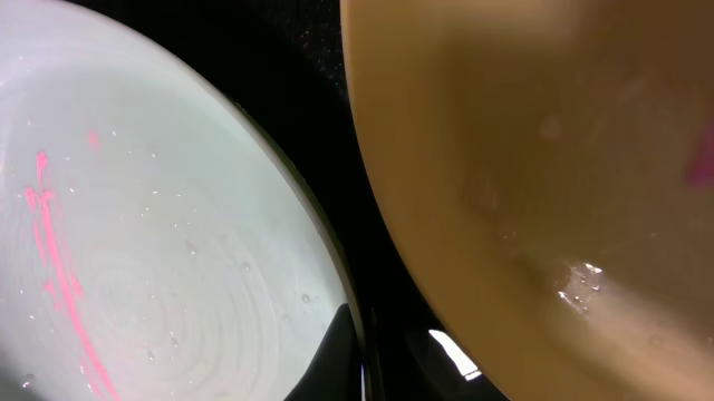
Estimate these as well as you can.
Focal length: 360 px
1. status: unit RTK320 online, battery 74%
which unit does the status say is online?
unit RTK320
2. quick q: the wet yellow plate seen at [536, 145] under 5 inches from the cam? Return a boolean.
True
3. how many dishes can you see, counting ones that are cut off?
there are two dishes in view.
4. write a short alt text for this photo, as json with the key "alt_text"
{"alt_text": "close-up of a pale dish with pink streaks beside a wet yellowish-tan dish, with a black gripper at the bottom edge"}
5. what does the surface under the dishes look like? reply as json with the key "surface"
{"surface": "black with small light specks"}
